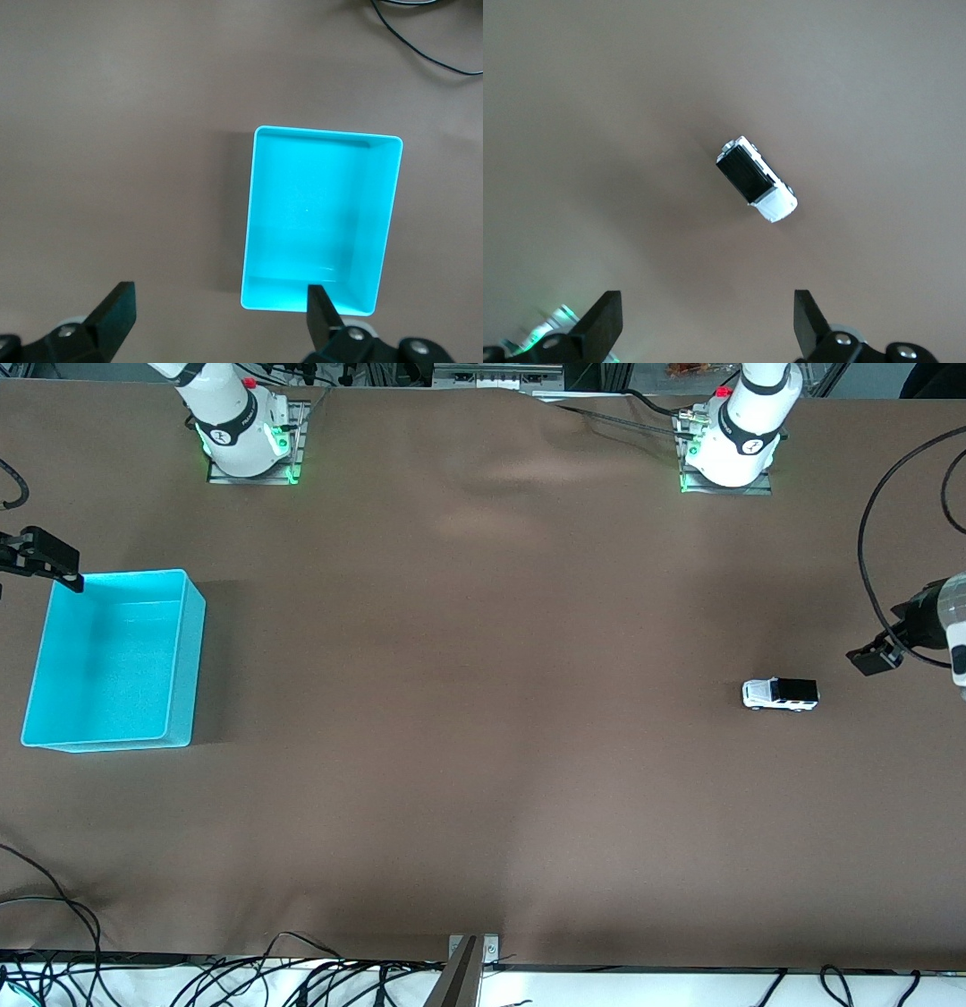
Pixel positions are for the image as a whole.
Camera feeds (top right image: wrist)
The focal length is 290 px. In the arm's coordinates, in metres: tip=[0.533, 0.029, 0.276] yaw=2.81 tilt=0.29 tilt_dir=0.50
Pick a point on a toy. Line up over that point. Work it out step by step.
Toy: pixel (757, 179)
Spot straight below the gripper: (753, 181)
Gap right in the picture: about 0.005 m
Gap up in the picture: about 0.003 m
Picture right, in the arm's axes = (cos(yaw), sin(yaw)) = (cos(2.81), sin(2.81)) = (-0.946, 0.326)
Picture up, in the arm's axes = (-sin(yaw), cos(yaw)) = (-0.326, -0.946)
Move = gap right * picture right + gap up * picture up = 0.005 * (-0.946, 0.326) + 0.003 * (-0.326, -0.946) = (-0.006, -0.001) m
Target = tip + move = (0.533, 0.029) + (-0.006, -0.001) = (0.527, 0.028) m
Distance to move = sqrt((-0.006)^2 + (-0.001)^2) = 0.006 m
Lined up before moving (within 0.02 m)? 0.006 < 0.02, so yes
